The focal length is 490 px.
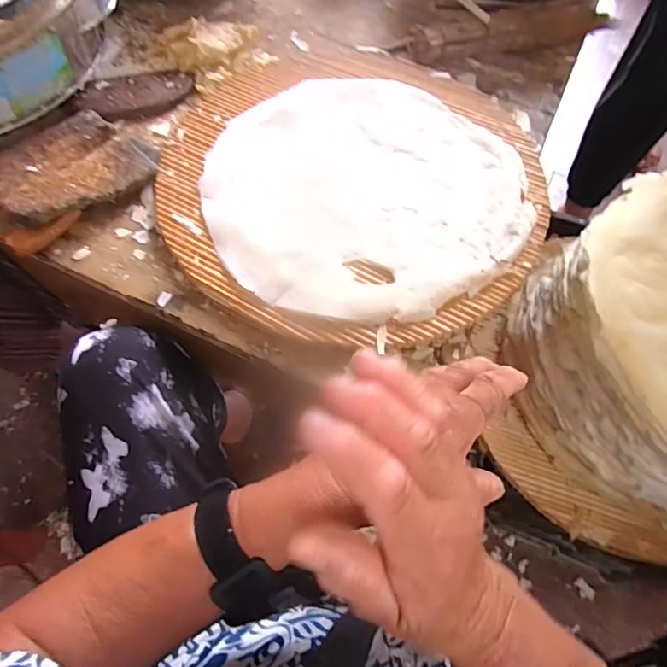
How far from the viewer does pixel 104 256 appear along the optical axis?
0.490 meters

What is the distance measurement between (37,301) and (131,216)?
229 mm

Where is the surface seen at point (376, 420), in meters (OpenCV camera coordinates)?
(0.018, 0.037, 0.209)

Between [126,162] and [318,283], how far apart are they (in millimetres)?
266

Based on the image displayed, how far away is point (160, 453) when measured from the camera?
42.7 centimetres

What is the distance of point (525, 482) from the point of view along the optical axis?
0.586m

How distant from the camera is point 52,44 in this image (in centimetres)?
52.4

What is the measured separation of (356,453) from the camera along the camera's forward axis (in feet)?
0.646

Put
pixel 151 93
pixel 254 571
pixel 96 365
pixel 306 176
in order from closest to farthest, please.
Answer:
pixel 254 571, pixel 96 365, pixel 306 176, pixel 151 93

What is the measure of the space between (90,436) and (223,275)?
0.188 meters

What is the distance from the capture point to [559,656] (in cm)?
25.4

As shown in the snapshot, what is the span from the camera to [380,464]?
0.645 feet

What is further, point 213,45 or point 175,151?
point 213,45

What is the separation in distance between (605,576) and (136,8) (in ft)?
3.675

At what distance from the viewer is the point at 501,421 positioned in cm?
61.3

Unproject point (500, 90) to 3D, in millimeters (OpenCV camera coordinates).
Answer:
(219, -322, 641)

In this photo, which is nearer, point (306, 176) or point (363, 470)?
point (363, 470)

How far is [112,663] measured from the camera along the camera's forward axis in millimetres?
267

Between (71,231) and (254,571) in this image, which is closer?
(254,571)

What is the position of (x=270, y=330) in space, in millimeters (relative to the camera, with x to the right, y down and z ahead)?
(-60, -3, 447)

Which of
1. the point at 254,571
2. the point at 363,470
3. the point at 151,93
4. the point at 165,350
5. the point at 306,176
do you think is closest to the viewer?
the point at 363,470

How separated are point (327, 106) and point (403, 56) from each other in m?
0.167

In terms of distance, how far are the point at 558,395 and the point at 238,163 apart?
0.435 metres
